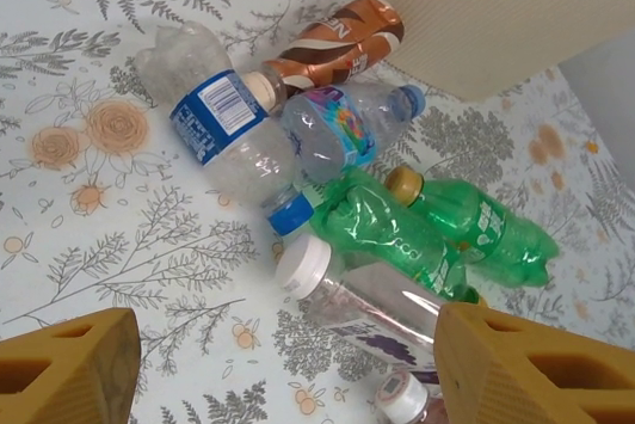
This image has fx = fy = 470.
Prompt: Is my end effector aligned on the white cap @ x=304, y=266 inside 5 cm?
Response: no

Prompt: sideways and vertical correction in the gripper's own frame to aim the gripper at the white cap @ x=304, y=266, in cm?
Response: right by 1.3 cm, then down by 11.2 cm

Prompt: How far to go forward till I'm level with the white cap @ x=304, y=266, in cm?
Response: ~15.9 cm

